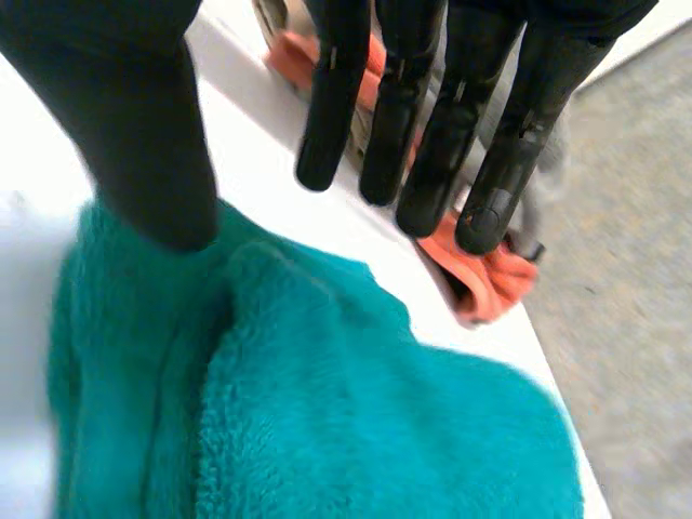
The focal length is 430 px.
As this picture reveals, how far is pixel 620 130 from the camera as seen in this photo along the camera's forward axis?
27.84 inches

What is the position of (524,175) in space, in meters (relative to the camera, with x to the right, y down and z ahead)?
(0.053, -0.023, 0.122)

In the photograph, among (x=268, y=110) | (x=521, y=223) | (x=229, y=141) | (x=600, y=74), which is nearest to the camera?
(x=229, y=141)

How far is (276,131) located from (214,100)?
51mm

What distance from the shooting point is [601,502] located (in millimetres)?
519

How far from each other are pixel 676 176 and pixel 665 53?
243 millimetres

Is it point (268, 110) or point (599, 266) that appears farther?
point (599, 266)

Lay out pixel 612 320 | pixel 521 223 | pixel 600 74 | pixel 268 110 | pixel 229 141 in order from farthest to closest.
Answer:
pixel 600 74
pixel 612 320
pixel 521 223
pixel 268 110
pixel 229 141

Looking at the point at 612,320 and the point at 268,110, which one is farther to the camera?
the point at 612,320

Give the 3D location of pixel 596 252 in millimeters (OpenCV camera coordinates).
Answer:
(394, -6, 656)

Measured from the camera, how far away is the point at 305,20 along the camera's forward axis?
0.365 m

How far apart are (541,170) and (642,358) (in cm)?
33.2

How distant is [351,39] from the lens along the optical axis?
13.8 centimetres

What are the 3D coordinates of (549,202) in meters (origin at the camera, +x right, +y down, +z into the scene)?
(0.203, -0.052, 0.415)

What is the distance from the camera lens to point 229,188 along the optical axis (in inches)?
9.65

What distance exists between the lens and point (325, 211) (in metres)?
0.311

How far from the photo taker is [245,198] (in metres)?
0.252

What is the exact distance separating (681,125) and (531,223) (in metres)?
0.435

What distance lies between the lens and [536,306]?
26.96 inches

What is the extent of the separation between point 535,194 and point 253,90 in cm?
27.0

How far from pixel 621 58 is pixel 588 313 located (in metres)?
0.468

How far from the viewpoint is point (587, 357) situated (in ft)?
1.997

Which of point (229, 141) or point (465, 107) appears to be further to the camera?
point (229, 141)
